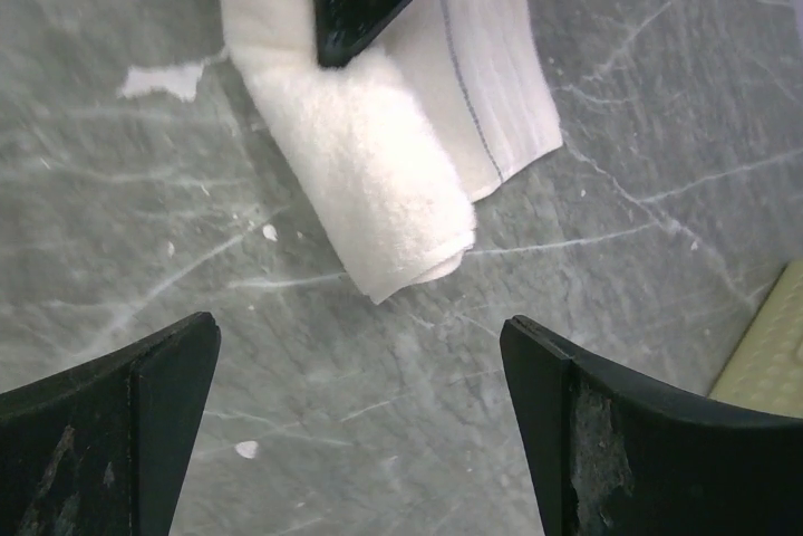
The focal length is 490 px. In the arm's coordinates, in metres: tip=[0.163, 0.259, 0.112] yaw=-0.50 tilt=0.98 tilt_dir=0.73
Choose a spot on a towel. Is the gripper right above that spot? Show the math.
Towel: at (408, 128)
Where the gripper would land: (276, 308)
Error right in the image: about 0.040 m
Error up in the image: about 0.078 m
Image right, in the arm's axes = (cos(yaw), sin(yaw)) = (cos(-0.50), sin(-0.50)) = (0.878, -0.479)
Image up, in the arm's axes = (-sin(yaw), cos(yaw)) = (0.479, 0.878)
Move = error right * image right + error up * image up = 0.040 * (0.878, -0.479) + 0.078 * (0.479, 0.878) = (0.072, 0.049) m
Target = tip + move = (0.163, 0.259) + (0.072, 0.049) = (0.235, 0.308) m
Distance to move = sqrt(0.072^2 + 0.049^2) = 0.087 m
Lined up (within 0.02 m)? 0.087 >= 0.02, so no
